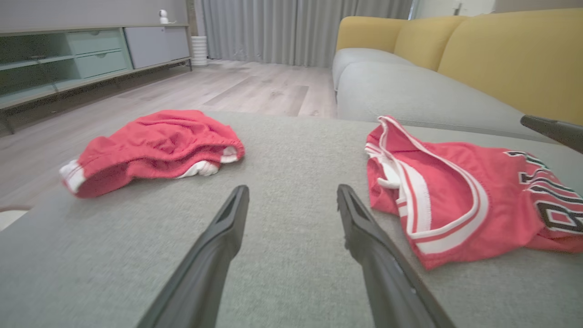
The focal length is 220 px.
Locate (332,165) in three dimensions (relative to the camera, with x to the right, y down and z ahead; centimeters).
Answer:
(5.2, -1.1, 28.3)

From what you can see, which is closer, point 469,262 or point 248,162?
point 469,262

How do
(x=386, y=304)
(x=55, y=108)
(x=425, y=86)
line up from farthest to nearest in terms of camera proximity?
(x=55, y=108), (x=425, y=86), (x=386, y=304)

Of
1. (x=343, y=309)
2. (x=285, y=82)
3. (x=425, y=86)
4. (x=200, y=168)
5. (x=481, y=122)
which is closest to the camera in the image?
(x=343, y=309)

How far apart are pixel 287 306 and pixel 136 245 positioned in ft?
0.45

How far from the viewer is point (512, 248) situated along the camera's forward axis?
0.17m

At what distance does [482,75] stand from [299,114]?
101.3 cm

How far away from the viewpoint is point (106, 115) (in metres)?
1.41

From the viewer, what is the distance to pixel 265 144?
0.33m

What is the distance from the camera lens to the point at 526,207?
0.19 meters

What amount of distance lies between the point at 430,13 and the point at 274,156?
302.1 centimetres

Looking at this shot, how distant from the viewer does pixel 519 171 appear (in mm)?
217

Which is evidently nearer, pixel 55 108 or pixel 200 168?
pixel 200 168

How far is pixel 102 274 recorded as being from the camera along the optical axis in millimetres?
167

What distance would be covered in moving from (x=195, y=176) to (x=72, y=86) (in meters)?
1.83

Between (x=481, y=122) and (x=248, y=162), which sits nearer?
(x=248, y=162)

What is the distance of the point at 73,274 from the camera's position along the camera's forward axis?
0.17 metres

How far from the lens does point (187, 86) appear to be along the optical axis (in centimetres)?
207.6

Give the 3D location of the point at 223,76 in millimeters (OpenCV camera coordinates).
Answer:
(-765, -1109, 2508)

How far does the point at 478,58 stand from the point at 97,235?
148.7 cm

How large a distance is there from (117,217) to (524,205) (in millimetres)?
379

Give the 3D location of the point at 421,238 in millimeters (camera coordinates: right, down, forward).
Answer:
(102, 51, 172)

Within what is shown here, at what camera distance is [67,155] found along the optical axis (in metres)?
0.99
